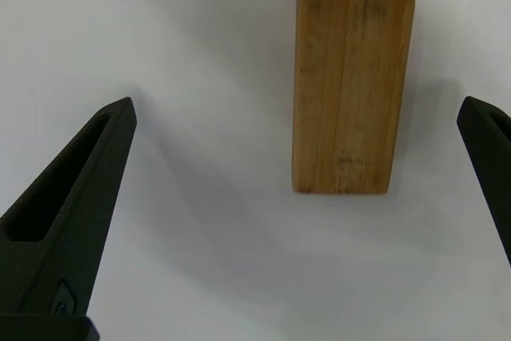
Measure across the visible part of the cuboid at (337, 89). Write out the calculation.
True span ≈ 3.2 cm
Edges: (294, 88), (402, 92)
Apparent span = √((402 - 294)² + (92 - 88)²) = 108 px
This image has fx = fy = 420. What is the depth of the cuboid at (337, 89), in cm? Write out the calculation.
Depth = focal length · true span / apparent span = 420 · 3.2 / 108 = 12.4 cm
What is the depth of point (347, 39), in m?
0.117
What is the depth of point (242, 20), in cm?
13.6
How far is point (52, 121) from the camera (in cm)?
14.9
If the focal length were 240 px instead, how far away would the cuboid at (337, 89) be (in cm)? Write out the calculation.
Depth = focal length · true span / apparent span = 240 · 3.2 / 108 = 7.1 cm
